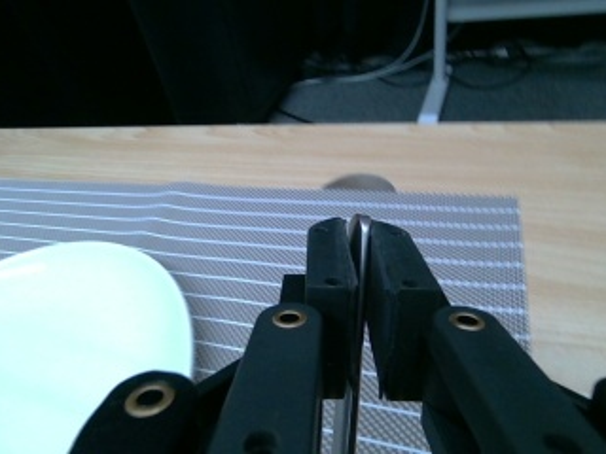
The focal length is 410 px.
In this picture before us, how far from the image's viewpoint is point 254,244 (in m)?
0.237

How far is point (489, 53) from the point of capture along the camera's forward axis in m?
1.670

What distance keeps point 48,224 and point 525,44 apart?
6.137 feet

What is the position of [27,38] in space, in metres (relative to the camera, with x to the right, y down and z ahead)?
(-0.777, -0.532, 1.185)

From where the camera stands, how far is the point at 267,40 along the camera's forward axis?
1.523 metres

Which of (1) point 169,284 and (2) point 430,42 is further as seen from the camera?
(2) point 430,42

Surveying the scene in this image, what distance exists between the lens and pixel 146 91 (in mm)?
1363

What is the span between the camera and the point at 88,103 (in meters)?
1.374

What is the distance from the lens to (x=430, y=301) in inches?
2.87

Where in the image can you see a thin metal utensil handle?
(360, 261)

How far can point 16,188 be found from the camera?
35.2 cm

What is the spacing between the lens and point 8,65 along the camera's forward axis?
116.5cm

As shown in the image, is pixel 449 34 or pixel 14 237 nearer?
pixel 14 237

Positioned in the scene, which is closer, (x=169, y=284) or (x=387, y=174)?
(x=169, y=284)

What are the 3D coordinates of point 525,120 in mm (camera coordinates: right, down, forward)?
(722, -347, 1301)

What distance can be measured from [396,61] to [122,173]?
1659 mm

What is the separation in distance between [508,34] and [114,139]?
1759 millimetres

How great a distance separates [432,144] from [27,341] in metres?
0.261
